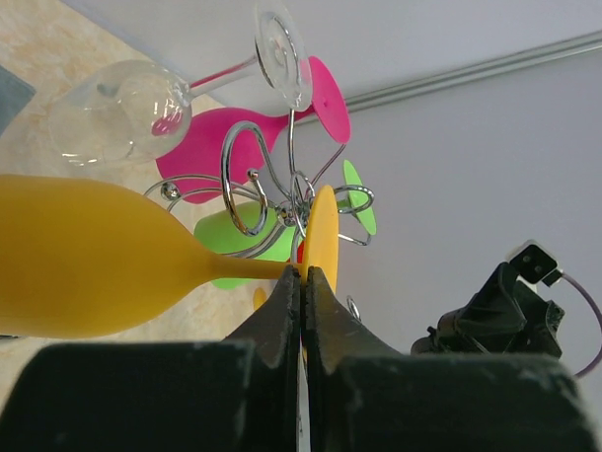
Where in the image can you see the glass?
(81,256)

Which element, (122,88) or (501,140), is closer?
(122,88)

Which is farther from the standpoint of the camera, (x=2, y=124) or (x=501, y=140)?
(x=501, y=140)

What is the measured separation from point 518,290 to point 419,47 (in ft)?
1.807

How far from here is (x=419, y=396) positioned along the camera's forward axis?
31 millimetres

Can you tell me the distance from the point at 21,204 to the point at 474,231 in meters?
0.889

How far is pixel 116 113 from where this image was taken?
0.248 metres

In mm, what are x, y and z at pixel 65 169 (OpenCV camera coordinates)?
(-284, -68, 463)

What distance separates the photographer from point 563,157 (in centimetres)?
82.5

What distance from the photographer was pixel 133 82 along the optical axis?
242 millimetres

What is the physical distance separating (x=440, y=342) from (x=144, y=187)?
1.618ft

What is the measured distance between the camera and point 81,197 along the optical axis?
14.6 cm

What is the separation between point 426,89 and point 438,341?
2.062ft

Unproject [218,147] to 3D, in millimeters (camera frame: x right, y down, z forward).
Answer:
(-72, -69, 338)

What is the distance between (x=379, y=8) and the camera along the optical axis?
63.9cm

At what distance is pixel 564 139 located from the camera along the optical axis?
826 mm

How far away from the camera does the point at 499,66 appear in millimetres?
868

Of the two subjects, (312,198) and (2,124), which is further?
(2,124)
